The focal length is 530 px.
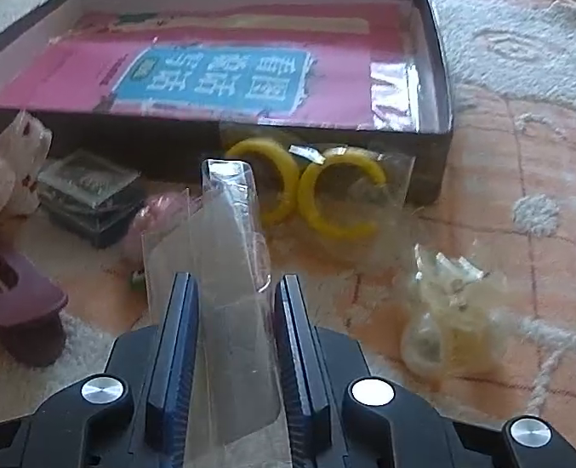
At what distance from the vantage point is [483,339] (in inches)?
6.27

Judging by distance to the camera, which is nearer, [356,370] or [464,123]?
[356,370]

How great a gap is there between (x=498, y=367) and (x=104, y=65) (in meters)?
0.317

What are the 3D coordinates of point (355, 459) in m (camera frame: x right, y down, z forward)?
(0.010, 0.033, 0.071)

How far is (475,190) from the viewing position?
0.245 m

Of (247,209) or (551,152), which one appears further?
(551,152)

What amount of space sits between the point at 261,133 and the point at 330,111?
0.089 meters

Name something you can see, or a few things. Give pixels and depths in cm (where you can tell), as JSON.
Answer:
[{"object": "hair clip", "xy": [19, 293], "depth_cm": 16.8}, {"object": "clear plastic sleeve", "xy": [232, 285]}, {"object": "bangles", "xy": [330, 191]}]

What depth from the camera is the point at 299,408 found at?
0.261ft

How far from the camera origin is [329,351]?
0.095 m

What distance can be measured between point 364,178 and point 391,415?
0.462ft

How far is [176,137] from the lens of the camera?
0.232 metres

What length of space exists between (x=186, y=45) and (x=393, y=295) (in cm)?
26.1

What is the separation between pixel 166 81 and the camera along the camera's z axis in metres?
0.321

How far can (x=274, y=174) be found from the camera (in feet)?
0.721

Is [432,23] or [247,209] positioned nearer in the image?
[247,209]

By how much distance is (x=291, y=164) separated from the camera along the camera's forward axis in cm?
21.3

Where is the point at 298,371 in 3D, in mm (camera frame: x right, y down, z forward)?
(2, 23, 87)
